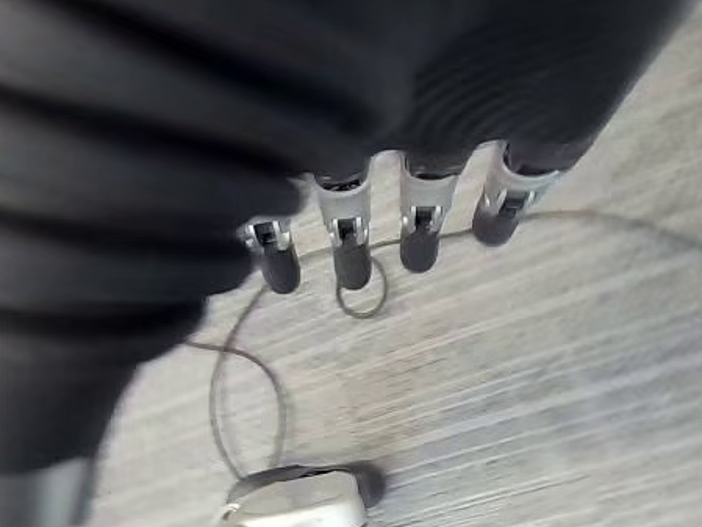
Can you tell how far pixel <693, 238> is from the camera?
61.6 cm, roughly.

If I'm looking through this camera, how far away is pixel <487, 261>?
Roughly 65.1 cm.

Is pixel <218, 94> in excess of 3 cm from the lens? True or false?
True

Compute the depth of pixel <615, 338> in camera coordinates.
That's 60.6 cm.

Give the depth of pixel <232, 351> relative to the camera.
Maybe 69.6 cm.

